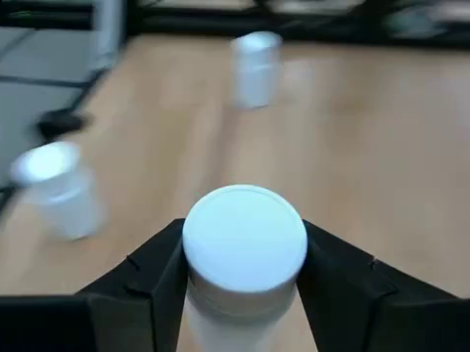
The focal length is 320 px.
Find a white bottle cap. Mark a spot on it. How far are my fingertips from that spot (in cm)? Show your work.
Where the fingertips would meet: at (236, 231), depth ≈ 10.9 cm
White bottle cap: at (243, 239), depth ≈ 8.7 cm
Ahead = object depth - fingertip depth = 8.7 - 10.9 = -2.2 cm
Right of the fingertips ≈ 0.0 cm
Down from the fingertips ≈ -0.2 cm
Total distance = sqrt(ahead^2 + right^2 + down^2) = sqrt((-2.2)^2 + 0.0^2 + (-0.2)^2) = 2.2 cm
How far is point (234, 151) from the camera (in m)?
0.32
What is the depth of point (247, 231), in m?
0.09
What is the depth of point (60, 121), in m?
0.34
